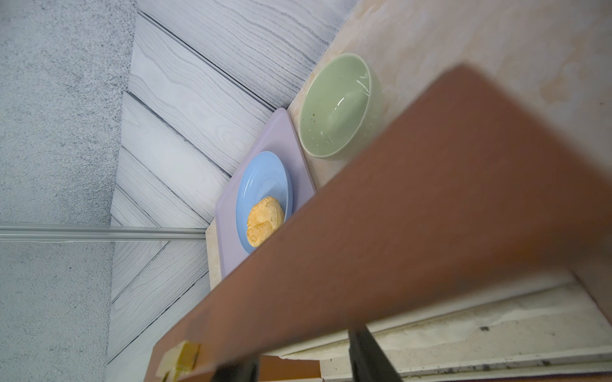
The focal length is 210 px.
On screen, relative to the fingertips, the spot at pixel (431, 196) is higher.
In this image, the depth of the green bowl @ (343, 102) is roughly 0.292 metres.
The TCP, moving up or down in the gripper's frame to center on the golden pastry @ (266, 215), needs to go 0.098 metres down.
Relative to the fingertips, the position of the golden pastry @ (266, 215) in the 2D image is higher.
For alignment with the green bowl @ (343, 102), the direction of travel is right.
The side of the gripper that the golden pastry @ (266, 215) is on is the left.
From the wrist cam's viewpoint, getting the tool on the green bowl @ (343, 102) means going up.
